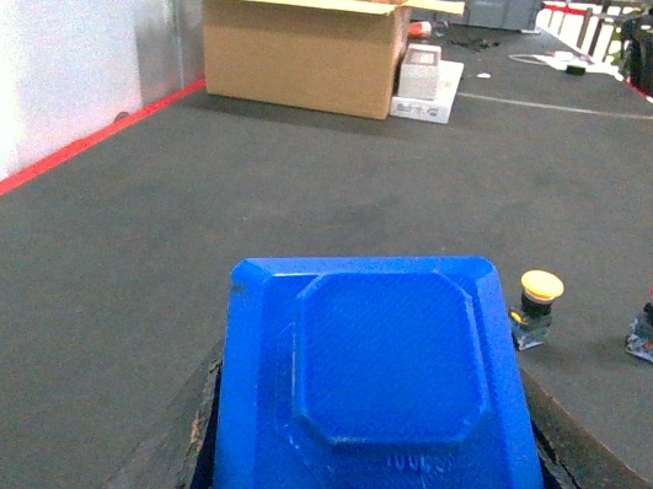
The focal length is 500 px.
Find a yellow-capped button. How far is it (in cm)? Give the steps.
Pixel: (542, 284)
Endpoints: (523, 286), (563, 286)
Size in pixels = 563 - 523 = 40 px
True size ≈ 4.0 cm
Depth = focal length · true size / size in pixels = 500 · 4.0 / 40 = 50.0 cm
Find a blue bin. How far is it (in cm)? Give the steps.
Pixel: (373, 409)
Endpoints: (220, 393), (522, 393)
Size in pixels = 522 - 220 = 302 px
True size ≈ 4.2 cm
Depth = focal length · true size / size in pixels = 500 · 4.2 / 302 = 7.0 cm
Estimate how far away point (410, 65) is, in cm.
116.6
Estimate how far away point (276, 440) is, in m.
0.065
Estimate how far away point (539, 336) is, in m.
0.521
